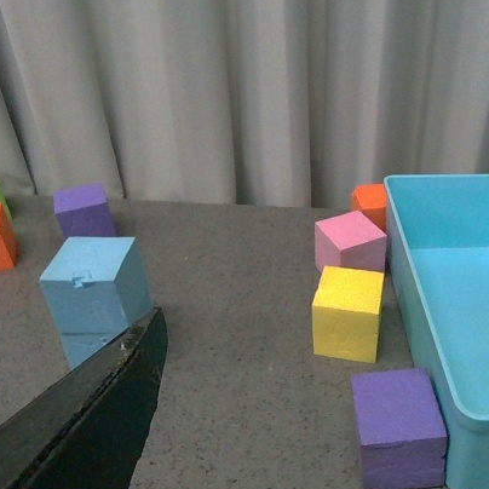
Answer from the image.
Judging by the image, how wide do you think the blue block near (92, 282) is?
9.2 cm
